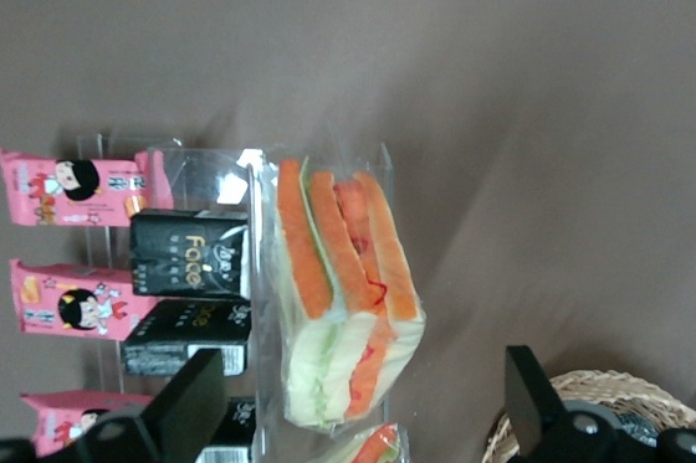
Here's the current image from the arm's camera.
How far across, left or right, is the sandwich seen at <346, 298> from the jaws, in cm?
Answer: 0.9 cm to the left
tcp to the sandwich seen at <346, 298> along the approach axis, how far
Measure in cm.
Answer: about 1.1 cm
From the wrist camera's point of view, how high or low is the sandwich seen at <346, 298> relative to the gripper's aim, in cm?
Answer: 1.4 cm up
